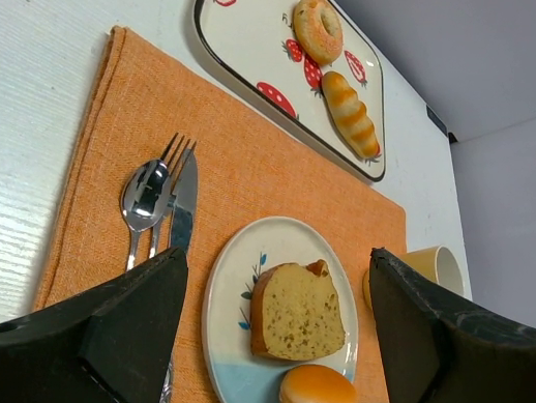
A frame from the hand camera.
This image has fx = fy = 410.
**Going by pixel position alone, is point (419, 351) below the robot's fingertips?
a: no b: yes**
b

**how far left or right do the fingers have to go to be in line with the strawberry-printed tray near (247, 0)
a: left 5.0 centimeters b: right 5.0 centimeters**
a

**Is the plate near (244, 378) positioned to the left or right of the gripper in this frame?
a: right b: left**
b

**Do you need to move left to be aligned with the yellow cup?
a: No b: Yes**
a

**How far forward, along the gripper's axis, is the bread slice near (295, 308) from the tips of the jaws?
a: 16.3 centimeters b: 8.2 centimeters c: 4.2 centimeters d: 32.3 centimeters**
b

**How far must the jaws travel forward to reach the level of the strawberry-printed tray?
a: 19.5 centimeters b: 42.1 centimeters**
b

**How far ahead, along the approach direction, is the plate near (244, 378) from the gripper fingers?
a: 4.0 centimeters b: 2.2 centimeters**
b

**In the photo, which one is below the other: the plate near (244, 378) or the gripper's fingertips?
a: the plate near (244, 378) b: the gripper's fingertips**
a

